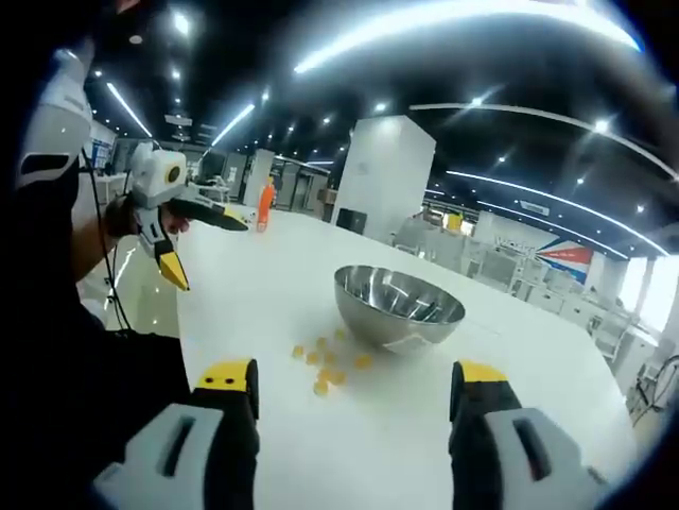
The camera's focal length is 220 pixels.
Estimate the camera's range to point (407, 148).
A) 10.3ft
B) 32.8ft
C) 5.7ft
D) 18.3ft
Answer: A
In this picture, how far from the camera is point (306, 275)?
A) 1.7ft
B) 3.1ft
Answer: A
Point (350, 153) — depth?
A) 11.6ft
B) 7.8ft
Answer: A
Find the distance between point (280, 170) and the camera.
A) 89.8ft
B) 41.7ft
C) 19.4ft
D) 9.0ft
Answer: C
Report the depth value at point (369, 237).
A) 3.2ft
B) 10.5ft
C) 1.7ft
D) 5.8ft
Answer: B
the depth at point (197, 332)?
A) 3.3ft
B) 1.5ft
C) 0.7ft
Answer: C
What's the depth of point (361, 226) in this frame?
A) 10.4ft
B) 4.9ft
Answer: A
